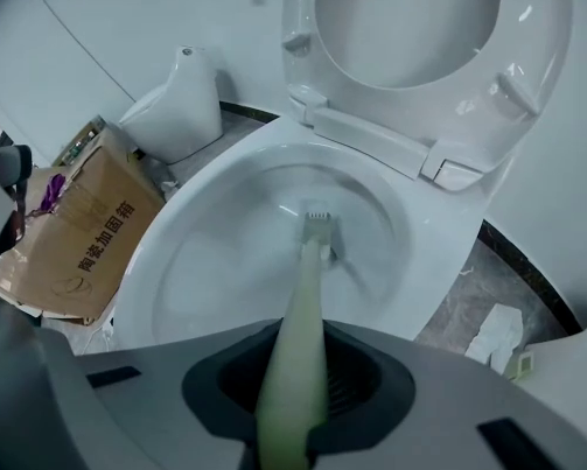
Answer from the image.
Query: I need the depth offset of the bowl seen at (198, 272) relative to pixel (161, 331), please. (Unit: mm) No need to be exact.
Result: Close to 78 mm.
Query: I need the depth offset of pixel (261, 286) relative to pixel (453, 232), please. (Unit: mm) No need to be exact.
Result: Close to 201 mm.
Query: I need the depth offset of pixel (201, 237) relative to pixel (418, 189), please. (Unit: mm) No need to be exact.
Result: Close to 86 mm.
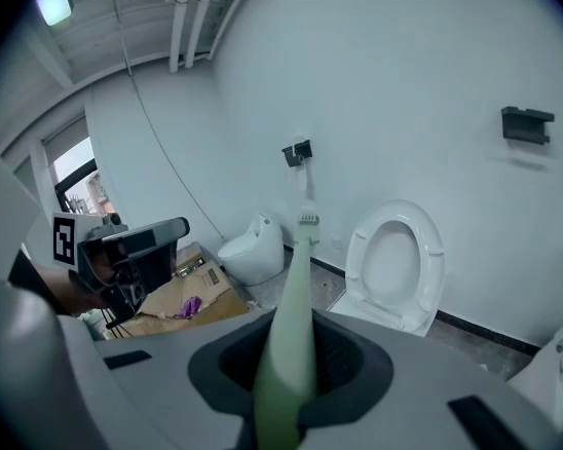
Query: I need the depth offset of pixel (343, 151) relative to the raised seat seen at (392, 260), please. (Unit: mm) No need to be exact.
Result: Close to 306 mm.
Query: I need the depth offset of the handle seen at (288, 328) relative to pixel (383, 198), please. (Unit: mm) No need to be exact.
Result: Close to -623 mm.
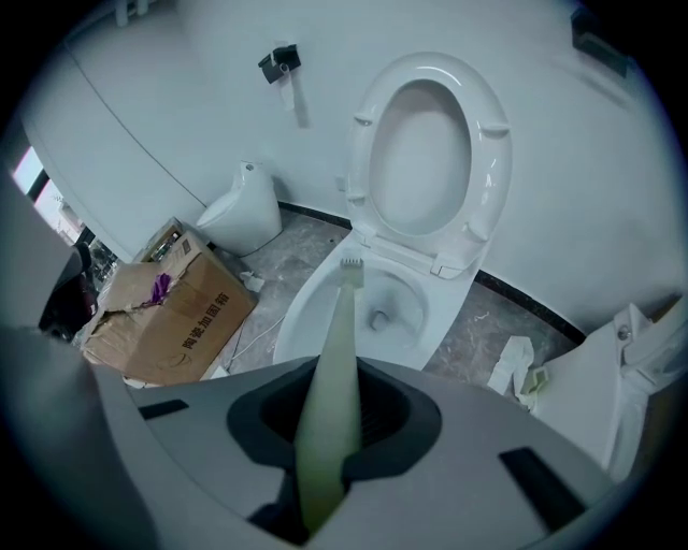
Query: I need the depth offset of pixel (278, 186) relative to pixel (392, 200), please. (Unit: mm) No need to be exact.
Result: Close to 916 mm.
